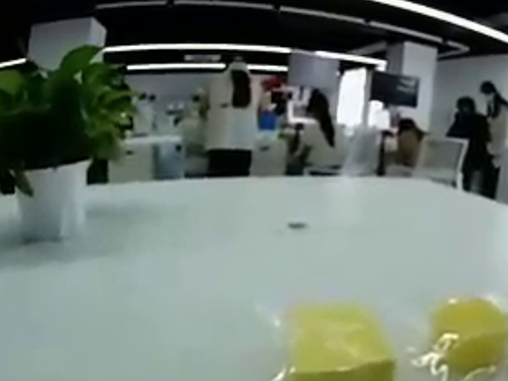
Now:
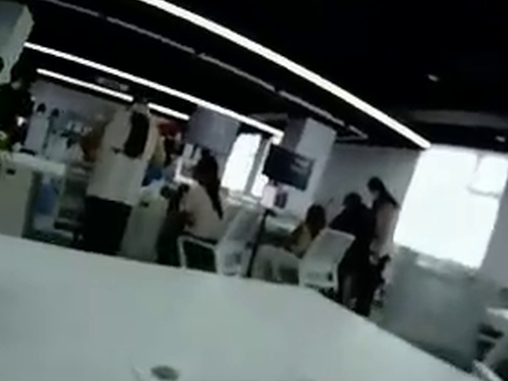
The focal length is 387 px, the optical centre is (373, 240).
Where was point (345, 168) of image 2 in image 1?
[452, 82]
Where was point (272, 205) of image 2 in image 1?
[388, 126]
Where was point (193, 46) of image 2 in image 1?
[271, 2]
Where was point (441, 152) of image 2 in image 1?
out of view
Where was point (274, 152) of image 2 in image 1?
[377, 78]
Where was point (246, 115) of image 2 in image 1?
[344, 53]
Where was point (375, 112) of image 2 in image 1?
[469, 23]
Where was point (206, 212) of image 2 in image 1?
[323, 145]
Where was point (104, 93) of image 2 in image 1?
[197, 68]
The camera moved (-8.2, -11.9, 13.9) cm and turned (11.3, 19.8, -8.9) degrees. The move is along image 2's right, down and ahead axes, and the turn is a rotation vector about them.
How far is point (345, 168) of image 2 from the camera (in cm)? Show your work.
In image 1: (452, 82)
Lens distortion: too large to triangulate
Depth: about 674.4 cm
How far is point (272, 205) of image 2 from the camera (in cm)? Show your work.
In image 1: (388, 126)
Lens distortion: small
Without the rotation = (388, 126) rotated by (-11.3, -19.8, 8.9) degrees = (265, 196)
Disparity in y = 196 - 205 = -9 px, too small to triangulate
Depth: about 368.4 cm
